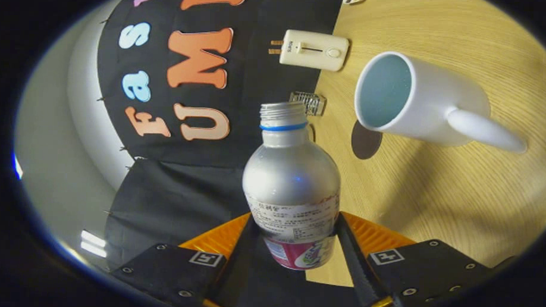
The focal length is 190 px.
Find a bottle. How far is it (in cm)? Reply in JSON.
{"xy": [292, 182], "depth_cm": 9.8}
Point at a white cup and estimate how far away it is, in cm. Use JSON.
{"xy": [419, 102], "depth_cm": 10.1}
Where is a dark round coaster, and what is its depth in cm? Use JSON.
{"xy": [366, 138], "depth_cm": 33.0}
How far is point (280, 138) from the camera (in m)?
0.103
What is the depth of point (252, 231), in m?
0.120
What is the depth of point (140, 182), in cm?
118.2
